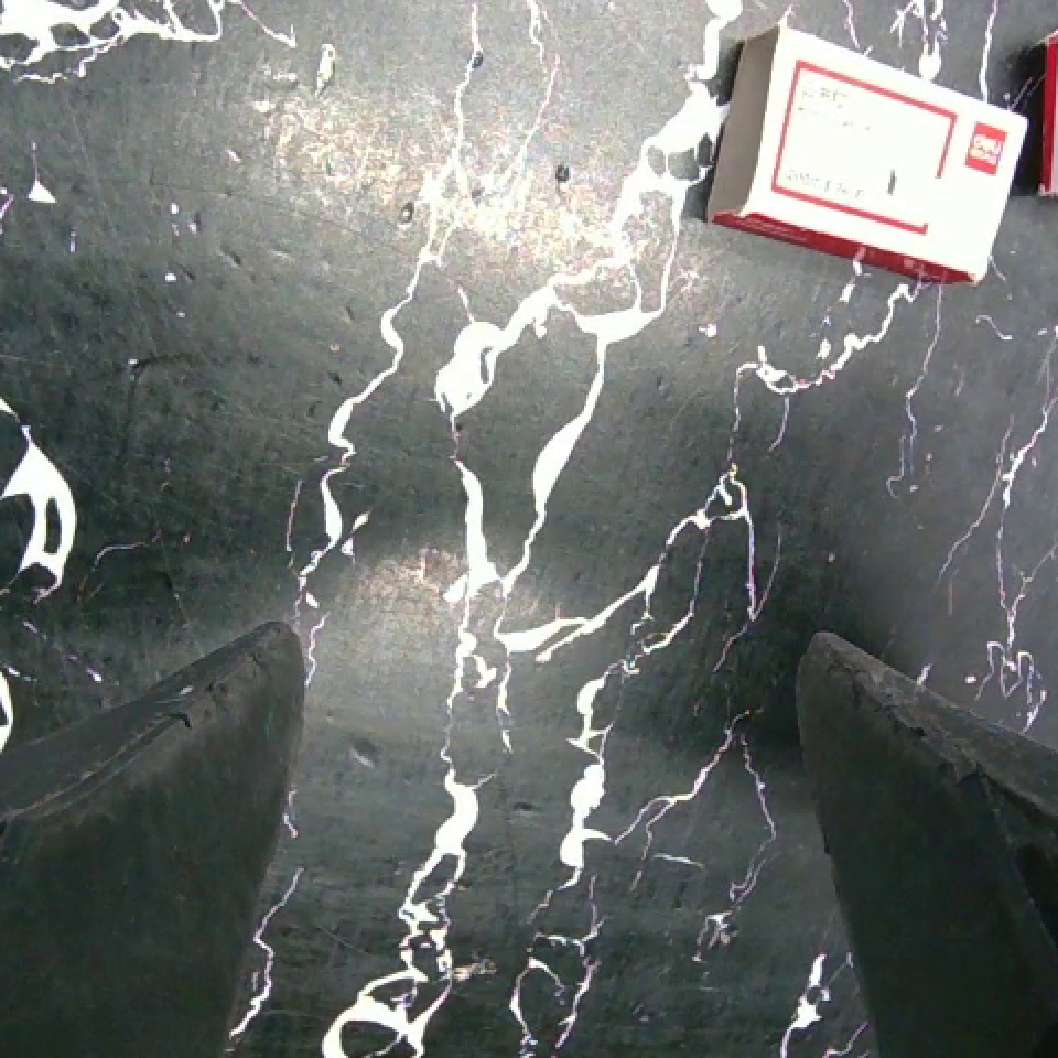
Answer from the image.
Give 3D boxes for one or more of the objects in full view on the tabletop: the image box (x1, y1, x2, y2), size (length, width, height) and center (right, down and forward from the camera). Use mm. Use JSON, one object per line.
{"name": "red and white box", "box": [708, 26, 1027, 282], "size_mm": [69, 40, 16], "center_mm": [74, -81, 212]}

